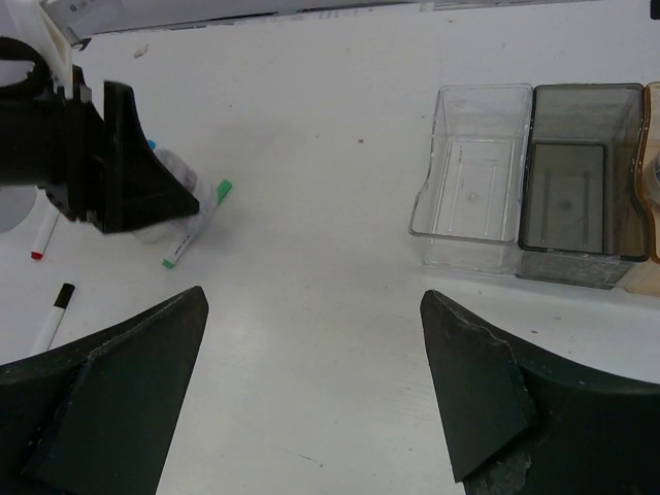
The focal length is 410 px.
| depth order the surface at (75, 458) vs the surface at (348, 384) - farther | surface at (348, 384) |
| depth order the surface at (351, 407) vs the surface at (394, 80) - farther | surface at (394, 80) |
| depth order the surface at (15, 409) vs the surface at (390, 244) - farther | surface at (390, 244) |
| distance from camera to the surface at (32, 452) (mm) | 64 |
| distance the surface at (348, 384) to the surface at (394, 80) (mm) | 355 |
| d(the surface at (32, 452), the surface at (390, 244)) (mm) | 346 |
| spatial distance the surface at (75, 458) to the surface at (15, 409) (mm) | 21 |
